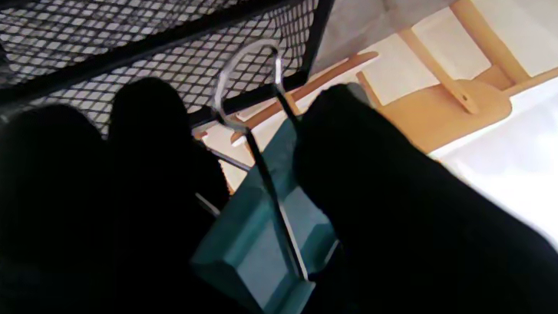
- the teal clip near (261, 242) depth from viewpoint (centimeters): 9
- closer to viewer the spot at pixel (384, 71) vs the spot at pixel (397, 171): spot at pixel (397, 171)
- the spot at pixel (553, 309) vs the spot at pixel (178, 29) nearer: spot at pixel (553, 309)
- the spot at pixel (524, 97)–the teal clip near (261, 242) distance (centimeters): 33
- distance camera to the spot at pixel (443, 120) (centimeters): 35
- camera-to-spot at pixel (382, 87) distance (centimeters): 38
